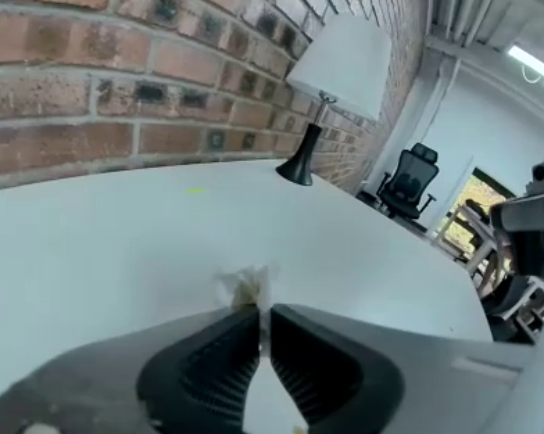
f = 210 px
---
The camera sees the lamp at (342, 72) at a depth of 31.4 centimetres.
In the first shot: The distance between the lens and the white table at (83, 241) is 14.9 centimetres.
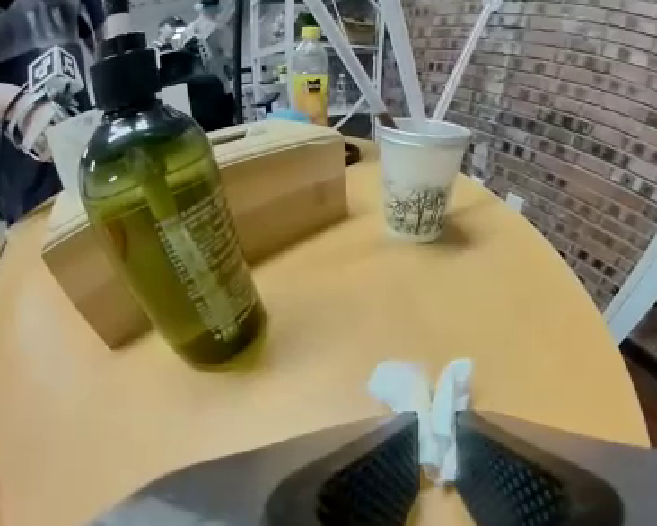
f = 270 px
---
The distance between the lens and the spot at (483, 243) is 22.7 centimetres.
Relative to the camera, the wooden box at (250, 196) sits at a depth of 21.4 centimetres.
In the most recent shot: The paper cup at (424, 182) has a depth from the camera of 19.7 centimetres.
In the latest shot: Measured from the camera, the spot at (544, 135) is 81.6 centimetres away.
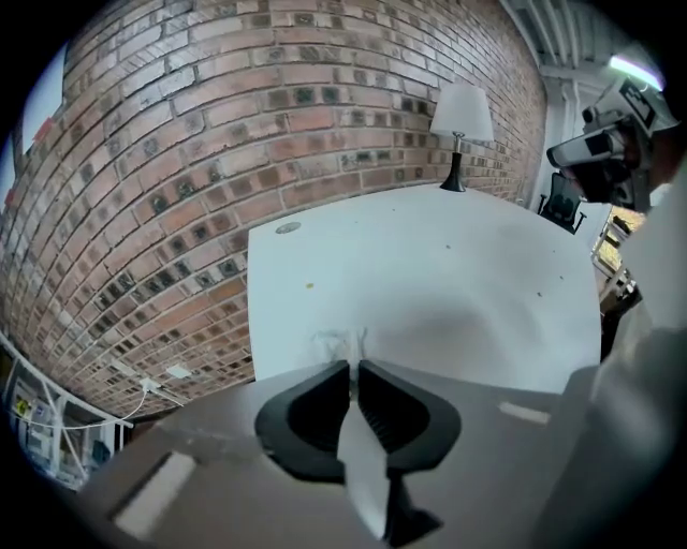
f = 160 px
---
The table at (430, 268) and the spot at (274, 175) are 40.2 centimetres apart.
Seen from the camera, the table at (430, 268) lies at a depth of 19.0 centimetres.
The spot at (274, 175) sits 33.5 centimetres from the camera.
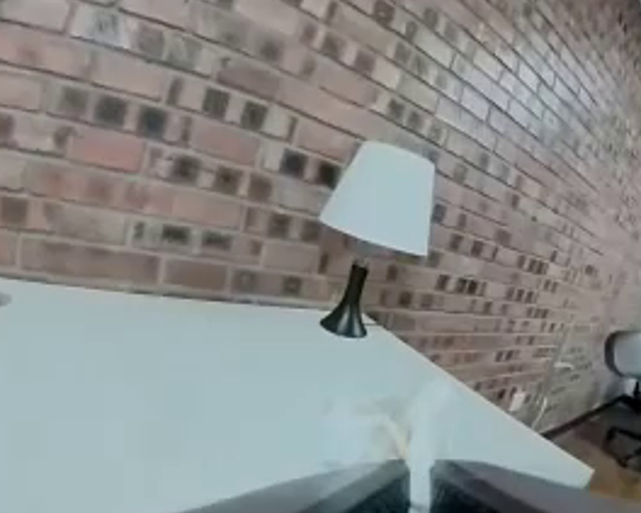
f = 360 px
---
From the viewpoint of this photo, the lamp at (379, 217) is 61.0 centimetres away.
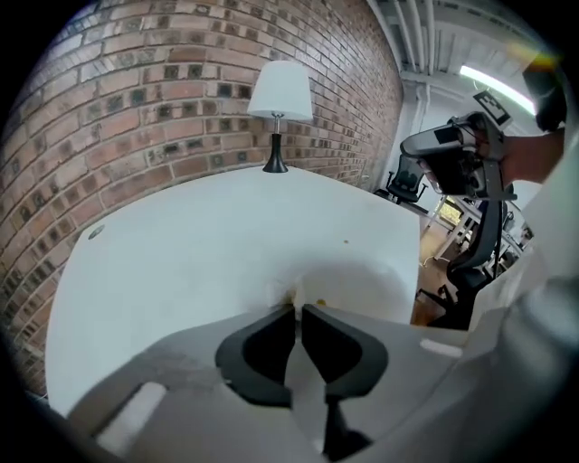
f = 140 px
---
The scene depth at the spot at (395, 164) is 234.3 centimetres.
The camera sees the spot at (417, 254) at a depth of 18.9 centimetres.
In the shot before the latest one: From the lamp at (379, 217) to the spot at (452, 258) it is 46.3 centimetres.
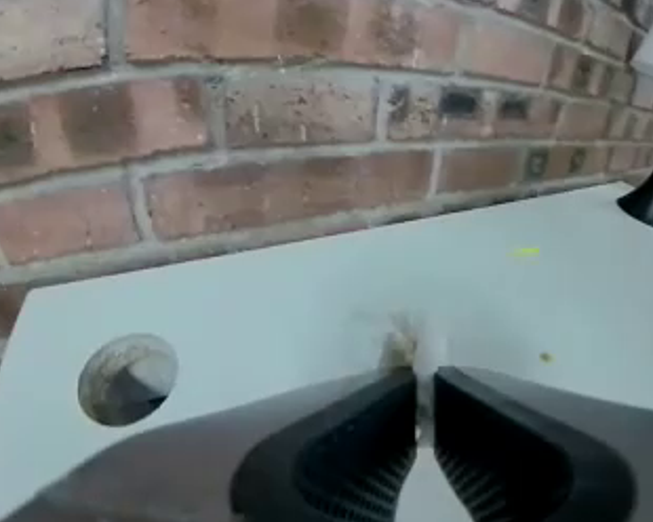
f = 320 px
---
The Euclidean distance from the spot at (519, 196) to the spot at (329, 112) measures 26.8 centimetres.
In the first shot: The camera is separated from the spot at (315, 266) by 25.1 centimetres.
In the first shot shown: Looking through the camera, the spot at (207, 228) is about 23.7 centimetres away.
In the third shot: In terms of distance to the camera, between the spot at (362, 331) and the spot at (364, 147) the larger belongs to the spot at (364, 147).
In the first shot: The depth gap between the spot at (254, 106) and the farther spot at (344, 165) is 95.6 centimetres.
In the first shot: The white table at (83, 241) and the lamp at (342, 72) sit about 43.9 centimetres from each other.
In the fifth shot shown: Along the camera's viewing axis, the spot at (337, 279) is 14.7 centimetres out.
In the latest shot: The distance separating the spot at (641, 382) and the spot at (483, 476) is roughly 16.5 centimetres.
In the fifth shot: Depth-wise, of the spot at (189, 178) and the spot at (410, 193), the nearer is the spot at (189, 178).
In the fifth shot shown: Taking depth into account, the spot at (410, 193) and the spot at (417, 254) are 251.6 centimetres apart.
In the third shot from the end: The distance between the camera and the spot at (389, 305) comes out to 91.9 centimetres.
